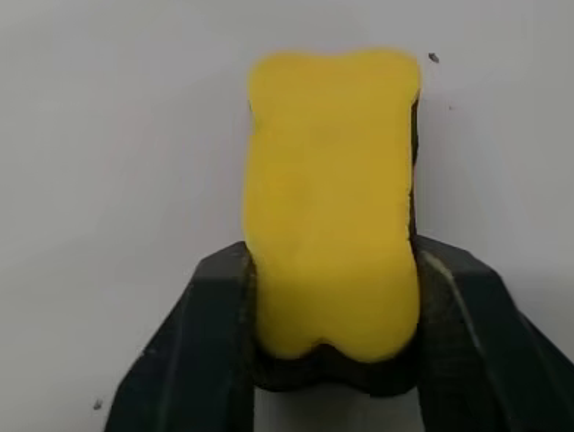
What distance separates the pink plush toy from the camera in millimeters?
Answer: I can't find the pink plush toy in this picture.
